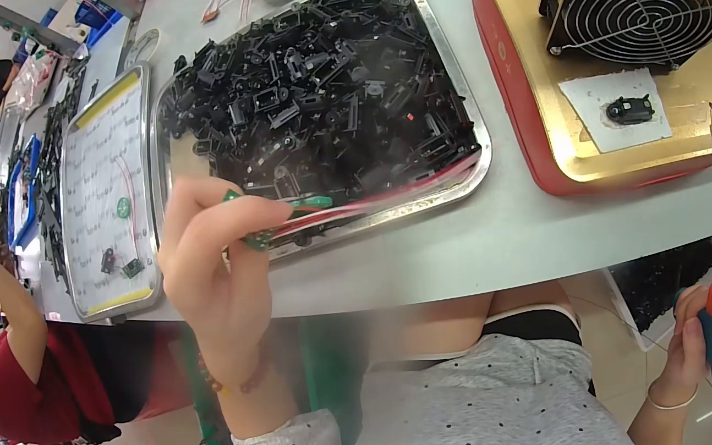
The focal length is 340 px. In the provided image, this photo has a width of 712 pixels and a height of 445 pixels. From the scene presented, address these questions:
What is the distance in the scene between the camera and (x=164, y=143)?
14.68 inches

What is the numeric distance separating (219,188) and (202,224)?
0.021m

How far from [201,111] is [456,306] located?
1.291 ft

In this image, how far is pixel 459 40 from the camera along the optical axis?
10.68 inches

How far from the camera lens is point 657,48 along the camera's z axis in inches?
5.29

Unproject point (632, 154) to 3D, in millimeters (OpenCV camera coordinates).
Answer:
(184, -46, 167)

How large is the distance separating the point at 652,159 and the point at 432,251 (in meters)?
0.188

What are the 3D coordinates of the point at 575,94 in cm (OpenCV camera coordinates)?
(14.5, -8.7, 18.0)

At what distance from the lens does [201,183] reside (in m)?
0.143

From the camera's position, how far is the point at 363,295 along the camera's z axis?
289mm

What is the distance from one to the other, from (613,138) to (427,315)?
33.6 cm

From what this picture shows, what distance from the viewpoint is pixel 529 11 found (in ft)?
0.626

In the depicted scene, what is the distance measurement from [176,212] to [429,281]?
20.1cm

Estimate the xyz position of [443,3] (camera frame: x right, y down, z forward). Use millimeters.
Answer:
(81, -218, 276)

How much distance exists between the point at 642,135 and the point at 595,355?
1007 millimetres

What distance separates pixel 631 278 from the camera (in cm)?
79.3

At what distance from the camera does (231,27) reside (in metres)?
0.369

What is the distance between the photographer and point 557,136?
7.27 inches
